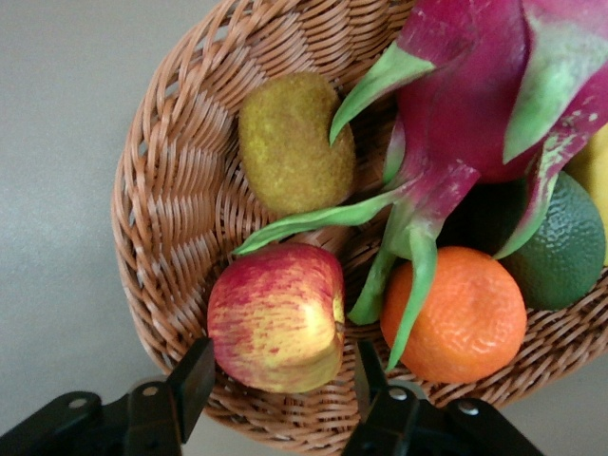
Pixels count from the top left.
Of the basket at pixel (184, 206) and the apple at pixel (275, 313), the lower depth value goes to the apple.
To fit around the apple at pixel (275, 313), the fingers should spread 6.2 cm.
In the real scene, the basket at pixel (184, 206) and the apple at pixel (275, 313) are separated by 7.1 cm, point to point.
